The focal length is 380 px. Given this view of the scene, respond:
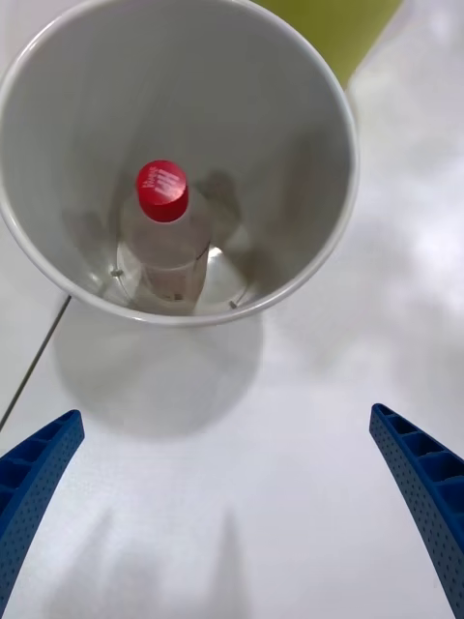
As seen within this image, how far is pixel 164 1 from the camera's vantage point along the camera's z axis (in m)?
0.220

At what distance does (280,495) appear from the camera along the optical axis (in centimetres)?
40.9

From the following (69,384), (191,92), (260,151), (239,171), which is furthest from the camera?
(69,384)

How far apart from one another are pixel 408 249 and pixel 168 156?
31.2 centimetres

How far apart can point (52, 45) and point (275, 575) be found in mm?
488

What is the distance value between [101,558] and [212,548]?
111 millimetres

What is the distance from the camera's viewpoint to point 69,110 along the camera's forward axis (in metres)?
0.244

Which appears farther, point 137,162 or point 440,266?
point 440,266

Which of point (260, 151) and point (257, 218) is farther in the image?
point (257, 218)

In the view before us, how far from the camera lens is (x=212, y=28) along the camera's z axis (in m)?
0.237

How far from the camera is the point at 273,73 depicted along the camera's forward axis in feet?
0.823

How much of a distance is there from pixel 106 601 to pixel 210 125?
45.3 cm

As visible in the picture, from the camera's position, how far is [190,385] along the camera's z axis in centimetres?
41.5

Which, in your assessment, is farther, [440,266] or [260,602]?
[440,266]

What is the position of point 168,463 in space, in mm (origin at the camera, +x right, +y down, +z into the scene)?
(-65, 161, 399)

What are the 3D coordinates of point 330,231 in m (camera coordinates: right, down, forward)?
(0.059, -0.047, 0.225)

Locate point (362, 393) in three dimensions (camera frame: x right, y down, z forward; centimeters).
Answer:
(15.2, 9.4, 43.6)

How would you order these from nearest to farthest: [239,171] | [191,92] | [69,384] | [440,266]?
[191,92] → [239,171] → [69,384] → [440,266]

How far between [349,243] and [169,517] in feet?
1.212

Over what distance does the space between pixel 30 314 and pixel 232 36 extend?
0.297m

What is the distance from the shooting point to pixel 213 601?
0.386 meters

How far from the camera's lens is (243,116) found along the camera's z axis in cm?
29.0

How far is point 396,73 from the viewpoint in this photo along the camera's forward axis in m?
0.504
